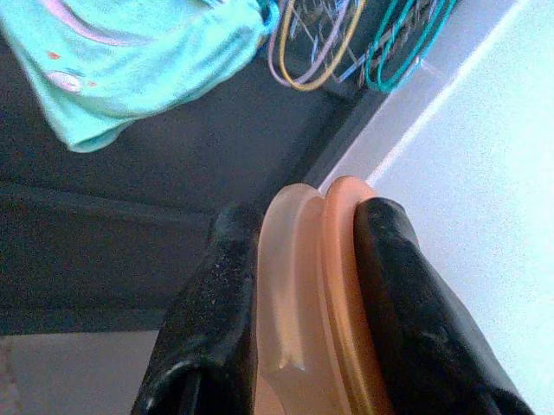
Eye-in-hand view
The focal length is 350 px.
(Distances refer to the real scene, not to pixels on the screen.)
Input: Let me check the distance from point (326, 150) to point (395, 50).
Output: The actual distance between point (326, 150) and point (395, 50) is close to 21.1cm.
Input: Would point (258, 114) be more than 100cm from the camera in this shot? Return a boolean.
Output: False
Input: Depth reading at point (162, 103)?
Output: Point (162, 103) appears at a camera distance of 28.1cm.
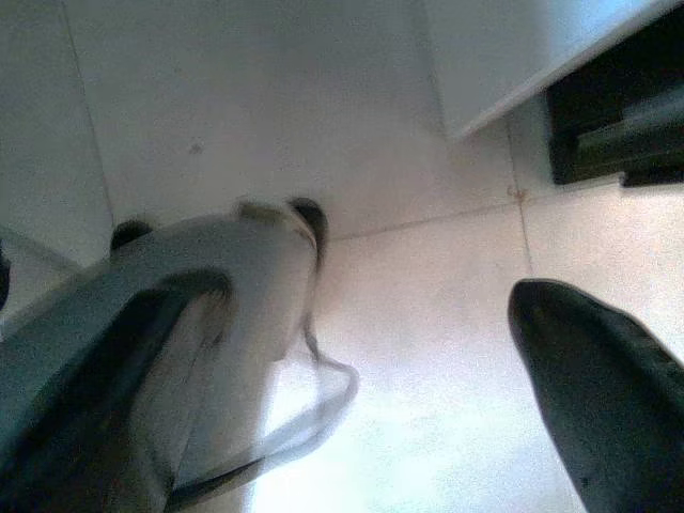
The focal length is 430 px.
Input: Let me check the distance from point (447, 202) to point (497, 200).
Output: The actual distance between point (447, 202) and point (497, 200) is close to 6.8cm.
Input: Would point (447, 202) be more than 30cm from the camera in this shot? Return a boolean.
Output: True
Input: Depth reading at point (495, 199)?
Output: Point (495, 199) appears at a camera distance of 58.7cm.
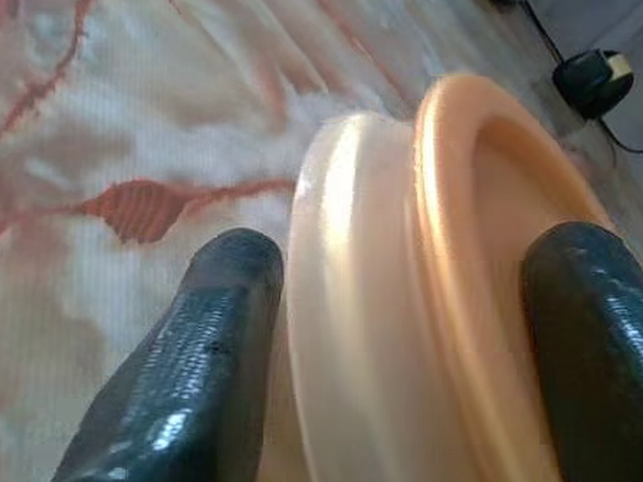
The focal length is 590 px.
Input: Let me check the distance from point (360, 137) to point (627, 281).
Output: The actual distance between point (360, 137) and point (627, 281) is close to 5.7cm.
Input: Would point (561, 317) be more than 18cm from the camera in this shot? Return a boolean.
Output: False
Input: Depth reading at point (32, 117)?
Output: Point (32, 117) appears at a camera distance of 12.2cm.
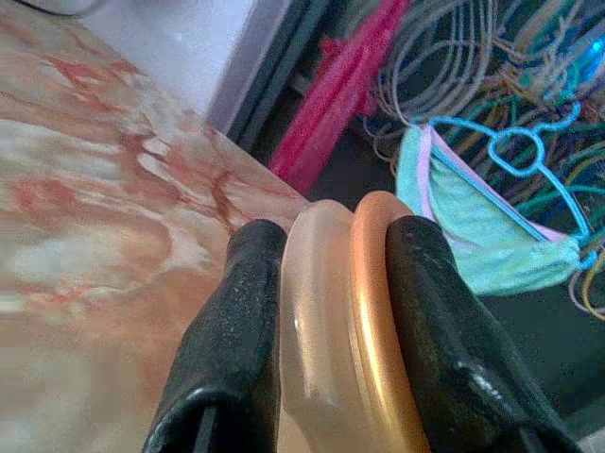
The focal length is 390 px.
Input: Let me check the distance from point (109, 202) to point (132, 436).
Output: The actual distance between point (109, 202) and point (132, 436) is close to 15.9cm.
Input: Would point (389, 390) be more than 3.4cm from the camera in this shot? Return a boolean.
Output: True
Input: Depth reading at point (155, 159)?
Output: Point (155, 159) appears at a camera distance of 33.2cm.
